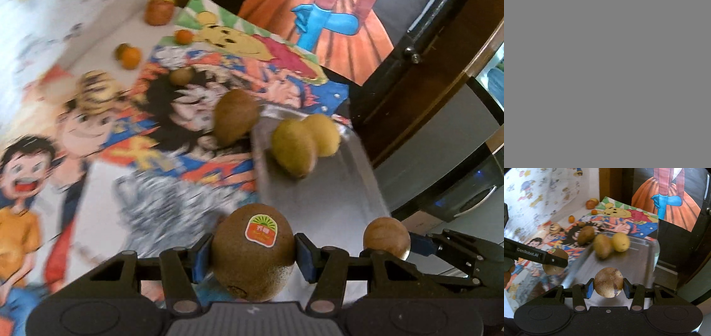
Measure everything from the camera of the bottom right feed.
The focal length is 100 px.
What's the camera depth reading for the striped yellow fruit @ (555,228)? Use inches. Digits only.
13.4
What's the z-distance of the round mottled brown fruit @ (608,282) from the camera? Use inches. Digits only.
4.7
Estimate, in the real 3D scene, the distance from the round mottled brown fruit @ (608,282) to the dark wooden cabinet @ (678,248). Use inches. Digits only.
38.0
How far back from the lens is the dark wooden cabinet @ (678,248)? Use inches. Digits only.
30.6
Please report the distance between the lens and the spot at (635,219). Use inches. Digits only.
17.5
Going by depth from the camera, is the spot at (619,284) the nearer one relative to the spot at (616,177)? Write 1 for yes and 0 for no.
1
